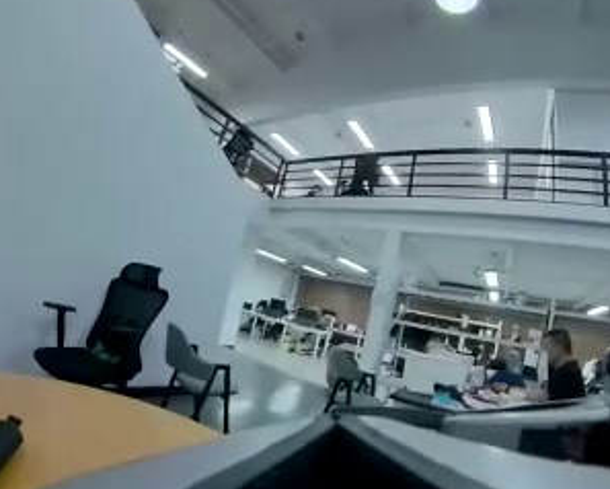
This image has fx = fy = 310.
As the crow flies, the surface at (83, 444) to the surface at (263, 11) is 5.8 m.
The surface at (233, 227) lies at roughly 3.0 m from the camera.
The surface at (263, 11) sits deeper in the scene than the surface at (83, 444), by 4.0 m.
